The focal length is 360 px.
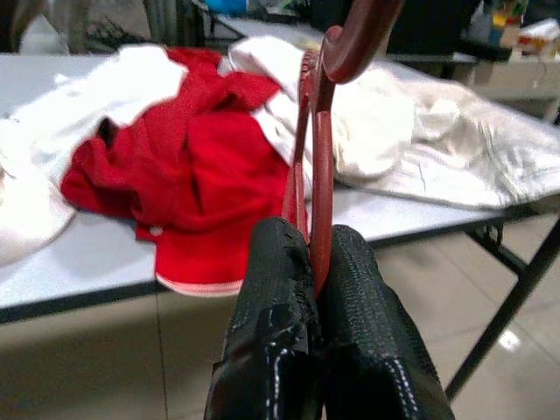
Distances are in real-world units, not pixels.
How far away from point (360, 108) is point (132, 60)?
31.5cm

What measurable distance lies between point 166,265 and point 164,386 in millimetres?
763

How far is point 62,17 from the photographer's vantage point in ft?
4.193

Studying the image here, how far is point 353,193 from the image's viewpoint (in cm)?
36.2

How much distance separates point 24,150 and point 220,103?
7.31 inches

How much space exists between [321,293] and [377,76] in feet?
1.987

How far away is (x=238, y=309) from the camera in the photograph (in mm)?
63

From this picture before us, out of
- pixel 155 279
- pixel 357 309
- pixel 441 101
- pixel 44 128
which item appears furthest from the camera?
pixel 441 101

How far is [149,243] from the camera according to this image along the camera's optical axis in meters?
0.276

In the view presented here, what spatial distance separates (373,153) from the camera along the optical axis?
14.31 inches

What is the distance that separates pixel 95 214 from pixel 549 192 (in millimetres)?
435

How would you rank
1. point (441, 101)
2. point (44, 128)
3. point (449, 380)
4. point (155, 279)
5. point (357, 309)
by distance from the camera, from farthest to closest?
point (449, 380), point (441, 101), point (44, 128), point (155, 279), point (357, 309)

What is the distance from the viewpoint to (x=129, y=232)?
0.932ft

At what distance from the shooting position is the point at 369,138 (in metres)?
0.371

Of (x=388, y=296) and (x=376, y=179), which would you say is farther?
(x=376, y=179)

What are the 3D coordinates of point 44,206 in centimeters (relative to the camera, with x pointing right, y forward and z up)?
(-19.7, 29.2, 0.1)

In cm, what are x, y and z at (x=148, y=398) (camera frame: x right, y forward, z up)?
(-31.8, 84.6, -46.1)

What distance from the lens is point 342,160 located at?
34.0 cm

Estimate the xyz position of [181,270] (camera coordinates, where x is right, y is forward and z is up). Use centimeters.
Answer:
(-7.1, 25.3, -4.6)

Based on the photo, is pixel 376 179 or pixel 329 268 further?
pixel 376 179

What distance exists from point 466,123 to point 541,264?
0.373 m

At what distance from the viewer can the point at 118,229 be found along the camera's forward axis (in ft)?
0.938

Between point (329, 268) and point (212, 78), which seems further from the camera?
point (212, 78)
